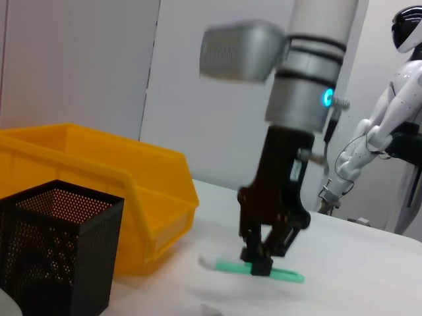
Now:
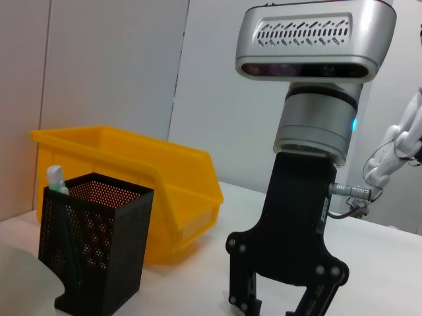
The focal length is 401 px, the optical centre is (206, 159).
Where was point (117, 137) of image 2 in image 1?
[84, 137]
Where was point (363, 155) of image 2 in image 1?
[335, 148]
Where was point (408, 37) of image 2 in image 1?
[380, 32]
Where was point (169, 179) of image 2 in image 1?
[142, 181]
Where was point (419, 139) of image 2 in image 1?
[389, 134]
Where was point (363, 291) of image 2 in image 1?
[342, 297]
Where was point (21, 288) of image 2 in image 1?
out of view
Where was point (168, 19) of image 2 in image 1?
[139, 10]
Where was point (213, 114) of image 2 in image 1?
[188, 110]
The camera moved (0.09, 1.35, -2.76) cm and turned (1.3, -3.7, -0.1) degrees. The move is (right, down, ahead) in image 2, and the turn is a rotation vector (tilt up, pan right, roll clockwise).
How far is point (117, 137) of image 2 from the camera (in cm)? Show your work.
Same point in image 1: (84, 137)
Lens distortion: small
Without the rotation = (84, 137) rotated by (-1.3, 3.7, 0.1) degrees = (112, 146)
Parallax in y = 146 - 137 = 9 px, too small to triangulate
Estimated depth ~ 59.8 cm
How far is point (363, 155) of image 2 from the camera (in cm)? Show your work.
Same point in image 1: (335, 148)
Lens distortion: small
Without the rotation = (335, 148) rotated by (-1.3, 3.7, 0.1) degrees = (364, 157)
Parallax in y = 157 - 155 = 2 px, too small to triangulate
Estimated depth ~ 251.8 cm
